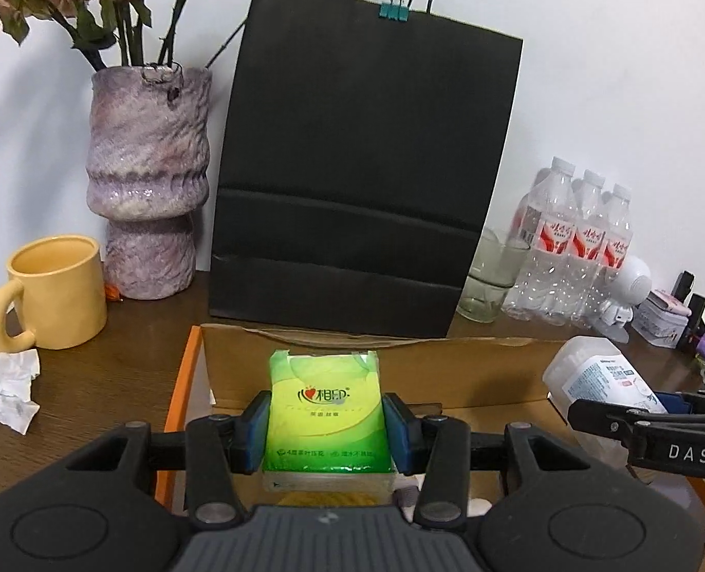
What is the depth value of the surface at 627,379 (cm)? 18.5
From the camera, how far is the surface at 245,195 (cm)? 32.6
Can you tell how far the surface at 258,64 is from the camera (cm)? 28.1
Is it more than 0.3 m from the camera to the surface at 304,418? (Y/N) N.
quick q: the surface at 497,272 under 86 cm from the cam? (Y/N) Y.
